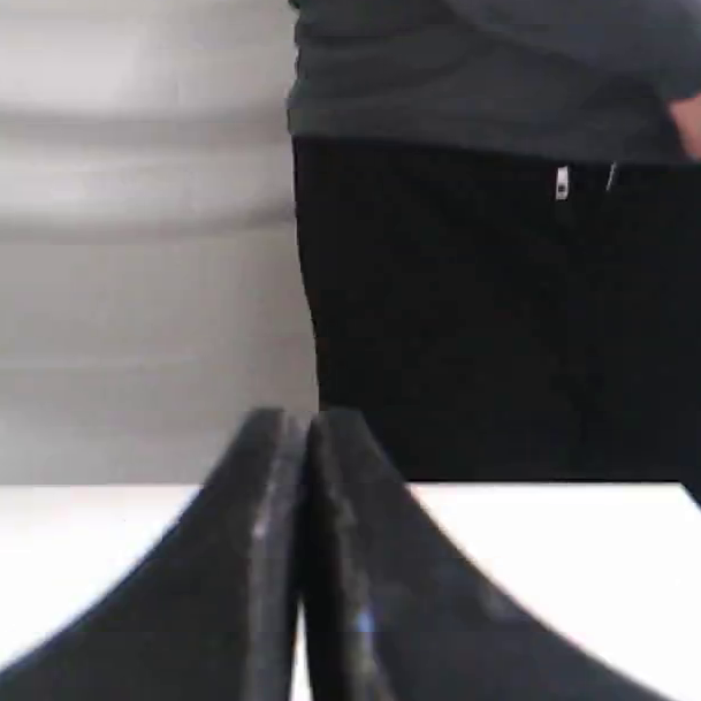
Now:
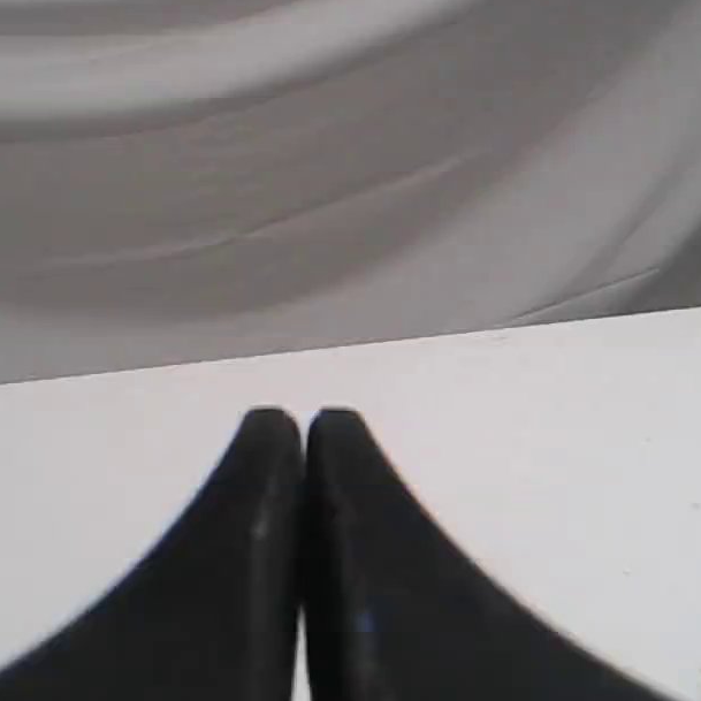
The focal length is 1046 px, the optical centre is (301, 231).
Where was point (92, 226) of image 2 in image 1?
[68, 333]
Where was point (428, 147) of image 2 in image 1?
hidden
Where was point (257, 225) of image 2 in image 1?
[231, 350]
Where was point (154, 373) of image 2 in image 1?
[114, 493]
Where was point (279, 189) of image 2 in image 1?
[257, 317]
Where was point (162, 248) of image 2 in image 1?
[134, 362]
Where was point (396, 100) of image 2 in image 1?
hidden
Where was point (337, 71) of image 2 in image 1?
hidden
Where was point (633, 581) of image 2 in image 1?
out of view
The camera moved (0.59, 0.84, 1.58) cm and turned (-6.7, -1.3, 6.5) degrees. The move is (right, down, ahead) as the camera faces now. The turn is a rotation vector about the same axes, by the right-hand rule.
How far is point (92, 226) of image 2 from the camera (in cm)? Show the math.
In image 1: (68, 333)
Lens distortion: small
Corrected for the turn = (68, 333) rotated by (6.7, 1.3, -6.5) degrees = (100, 235)
Parallax in y = 235 - 226 = 9 px, too small to triangulate
Estimated depth ≈ 109.7 cm
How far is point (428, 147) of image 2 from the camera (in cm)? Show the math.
In image 1: hidden, so can't triangulate
Estimated depth ≈ 108.9 cm
